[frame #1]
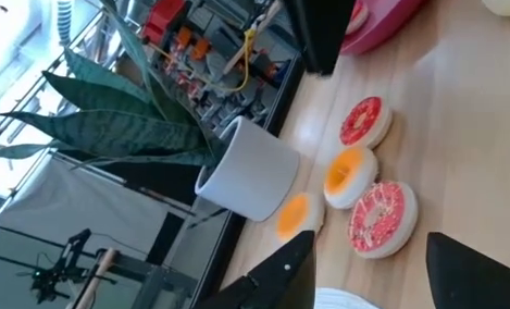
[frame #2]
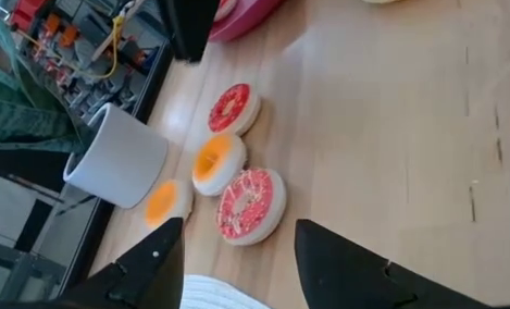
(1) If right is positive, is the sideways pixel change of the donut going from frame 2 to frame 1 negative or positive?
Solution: positive
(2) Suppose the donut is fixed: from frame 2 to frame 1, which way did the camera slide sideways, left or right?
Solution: left
